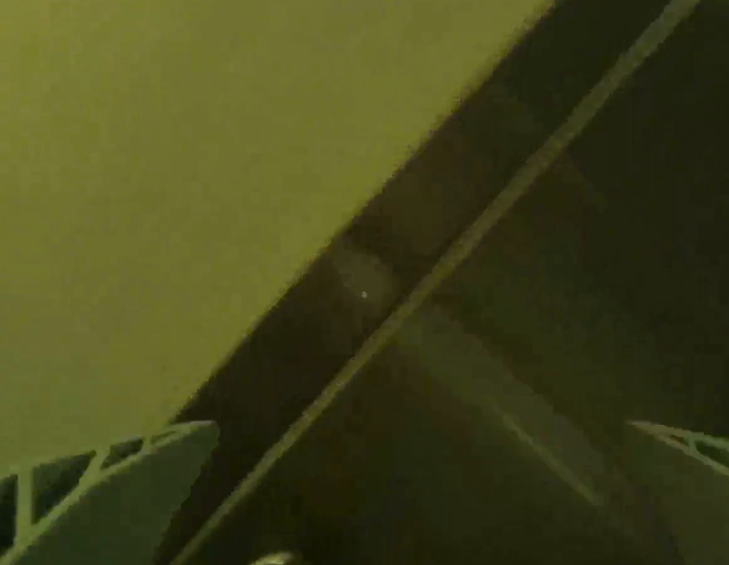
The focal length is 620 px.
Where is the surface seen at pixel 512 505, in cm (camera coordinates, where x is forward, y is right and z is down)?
(17.7, 4.3, 6.6)

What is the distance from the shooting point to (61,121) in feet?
0.387

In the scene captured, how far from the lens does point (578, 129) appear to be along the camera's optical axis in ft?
0.463

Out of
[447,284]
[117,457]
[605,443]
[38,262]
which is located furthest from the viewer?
[605,443]

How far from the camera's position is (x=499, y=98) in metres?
0.134

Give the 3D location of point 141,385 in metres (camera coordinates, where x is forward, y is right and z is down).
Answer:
(0.139, -0.051, 0.023)

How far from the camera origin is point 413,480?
16.3 centimetres

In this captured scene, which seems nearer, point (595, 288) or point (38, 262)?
point (38, 262)

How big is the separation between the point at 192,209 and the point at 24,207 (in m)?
0.033

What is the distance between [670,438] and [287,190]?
0.089m

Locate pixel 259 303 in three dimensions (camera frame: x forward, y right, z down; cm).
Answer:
(13.9, -2.4, 0.5)

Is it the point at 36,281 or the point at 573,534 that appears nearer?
the point at 36,281

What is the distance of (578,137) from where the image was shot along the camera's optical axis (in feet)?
0.466

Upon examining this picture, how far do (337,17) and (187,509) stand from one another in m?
0.119

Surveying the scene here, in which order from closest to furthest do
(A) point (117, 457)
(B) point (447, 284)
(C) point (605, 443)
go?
1. (A) point (117, 457)
2. (B) point (447, 284)
3. (C) point (605, 443)

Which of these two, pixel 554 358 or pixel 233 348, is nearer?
pixel 233 348

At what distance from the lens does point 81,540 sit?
0.270ft

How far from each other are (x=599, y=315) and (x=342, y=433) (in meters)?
0.076

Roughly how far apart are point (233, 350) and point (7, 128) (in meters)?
0.064

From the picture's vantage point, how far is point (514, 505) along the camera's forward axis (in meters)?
0.177

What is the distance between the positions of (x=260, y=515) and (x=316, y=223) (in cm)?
7.5

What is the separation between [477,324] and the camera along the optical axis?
15.2 cm

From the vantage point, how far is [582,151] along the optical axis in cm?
14.4
